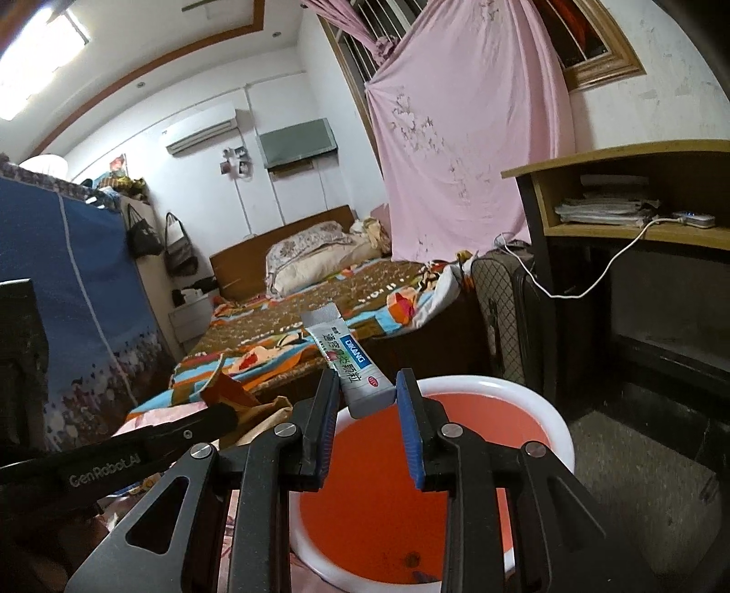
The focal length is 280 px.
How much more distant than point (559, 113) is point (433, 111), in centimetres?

58.4

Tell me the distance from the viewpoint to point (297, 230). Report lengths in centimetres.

250.9

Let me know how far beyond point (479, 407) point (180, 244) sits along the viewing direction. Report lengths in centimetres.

191.2

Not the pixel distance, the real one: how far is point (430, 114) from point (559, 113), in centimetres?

76.3

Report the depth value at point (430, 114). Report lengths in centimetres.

111.2

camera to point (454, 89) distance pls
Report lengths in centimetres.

88.4

